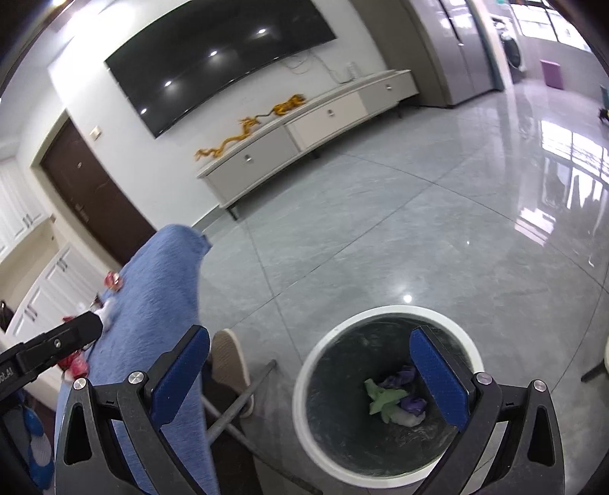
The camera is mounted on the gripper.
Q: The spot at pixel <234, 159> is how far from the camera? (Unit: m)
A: roughly 1.299m
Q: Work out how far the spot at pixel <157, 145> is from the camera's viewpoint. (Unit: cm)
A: roughly 127.2cm
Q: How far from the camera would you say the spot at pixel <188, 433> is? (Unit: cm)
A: roughly 14.3cm
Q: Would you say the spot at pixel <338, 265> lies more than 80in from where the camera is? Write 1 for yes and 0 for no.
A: 0
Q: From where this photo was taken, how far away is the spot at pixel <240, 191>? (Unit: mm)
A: roughly 1428mm
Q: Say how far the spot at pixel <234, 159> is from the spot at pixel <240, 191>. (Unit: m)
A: roughly 0.218m
